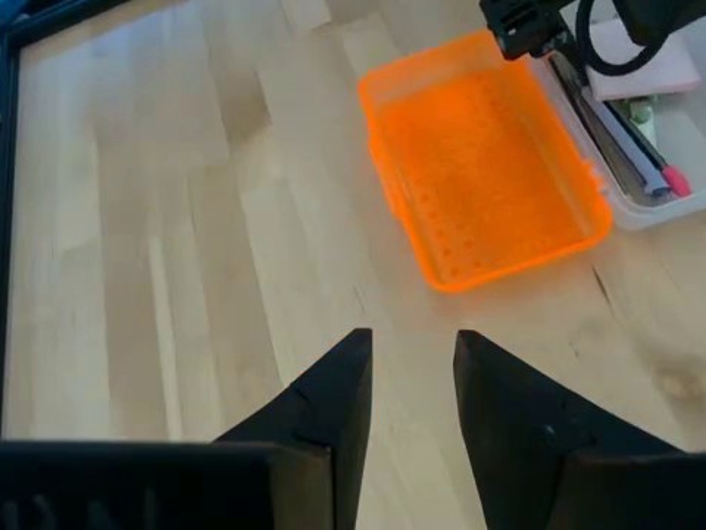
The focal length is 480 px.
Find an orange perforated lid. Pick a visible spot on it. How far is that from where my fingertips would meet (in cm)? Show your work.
Where the fingertips would meet: pixel (416, 353), depth ~ 11.0 cm
Orange perforated lid: pixel (496, 200), depth ~ 37.1 cm
Forward = object depth - fingertip depth = 37.1 - 11.0 = 26.1 cm
Right of the fingertips ~ 8.7 cm
Down from the fingertips ~ -7.3 cm
Total distance = sqrt(forward**2 + right**2 + down**2) = sqrt(26.1**2 + 8.7**2 + (-7.3)**2) = 28.5 cm
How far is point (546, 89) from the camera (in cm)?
40.0
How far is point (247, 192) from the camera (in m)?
0.43
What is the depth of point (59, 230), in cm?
46.6
